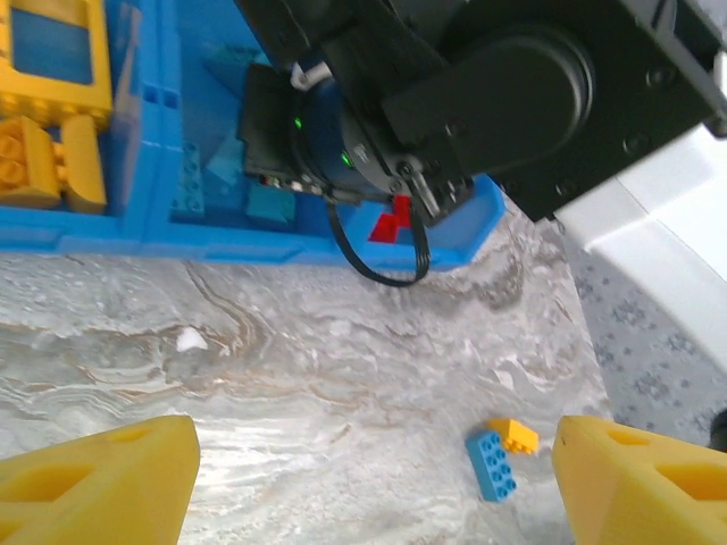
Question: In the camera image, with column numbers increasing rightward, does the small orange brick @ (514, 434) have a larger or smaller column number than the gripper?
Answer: Larger

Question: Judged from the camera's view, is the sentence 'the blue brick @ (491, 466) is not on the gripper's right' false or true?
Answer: False

